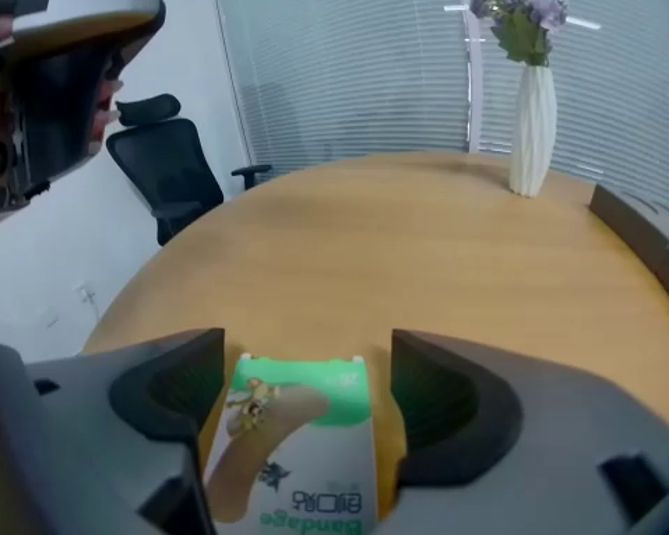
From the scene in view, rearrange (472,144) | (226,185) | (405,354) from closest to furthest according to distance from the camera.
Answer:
(405,354) → (472,144) → (226,185)

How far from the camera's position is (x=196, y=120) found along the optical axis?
85.9cm

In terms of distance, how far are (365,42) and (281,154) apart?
61.8 cm

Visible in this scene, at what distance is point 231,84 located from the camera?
2.397 ft

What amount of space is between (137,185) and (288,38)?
0.95 meters

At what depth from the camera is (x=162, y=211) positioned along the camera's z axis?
599mm

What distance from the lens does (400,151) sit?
678mm

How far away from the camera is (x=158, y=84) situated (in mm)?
598

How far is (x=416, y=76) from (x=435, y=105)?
110mm

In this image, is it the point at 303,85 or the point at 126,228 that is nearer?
the point at 303,85

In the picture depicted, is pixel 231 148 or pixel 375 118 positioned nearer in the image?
pixel 375 118

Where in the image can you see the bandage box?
(299, 461)

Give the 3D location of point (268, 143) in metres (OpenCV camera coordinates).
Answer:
(-0.320, -0.619, 0.901)

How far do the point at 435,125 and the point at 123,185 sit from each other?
1388mm

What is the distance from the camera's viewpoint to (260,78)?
67.8 cm

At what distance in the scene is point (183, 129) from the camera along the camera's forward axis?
789 mm

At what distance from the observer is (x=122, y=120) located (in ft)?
1.64

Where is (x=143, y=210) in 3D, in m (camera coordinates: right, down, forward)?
(-1.004, -0.267, 0.813)
